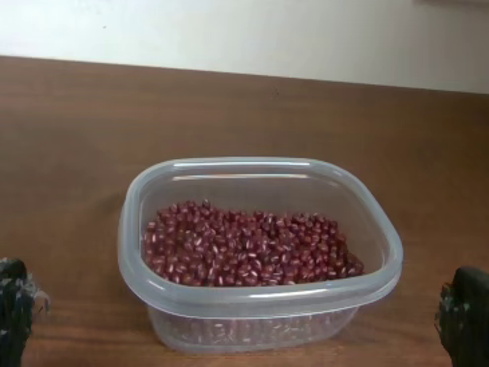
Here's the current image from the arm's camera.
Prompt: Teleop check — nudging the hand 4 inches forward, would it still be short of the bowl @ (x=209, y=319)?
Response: no

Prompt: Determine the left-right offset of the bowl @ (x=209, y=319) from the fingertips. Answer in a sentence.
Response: Measured left/right from the fingertips, the bowl @ (x=209, y=319) sits 0.7 inches to the left.

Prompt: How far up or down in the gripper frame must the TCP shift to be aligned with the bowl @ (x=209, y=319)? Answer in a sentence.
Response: The up/down move of the end effector in its own frame that lines it up with the bowl @ (x=209, y=319) is 4.1 inches down.

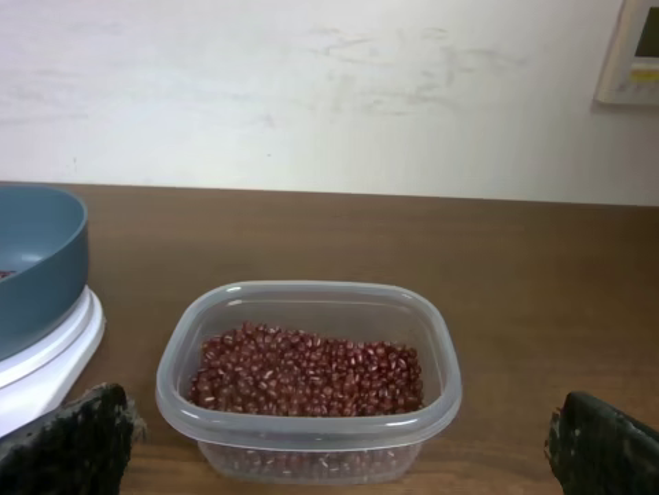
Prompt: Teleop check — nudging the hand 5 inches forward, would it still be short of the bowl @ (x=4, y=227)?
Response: yes

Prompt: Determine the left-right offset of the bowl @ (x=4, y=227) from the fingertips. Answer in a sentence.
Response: Measured left/right from the fingertips, the bowl @ (x=4, y=227) sits 10.9 inches to the left.

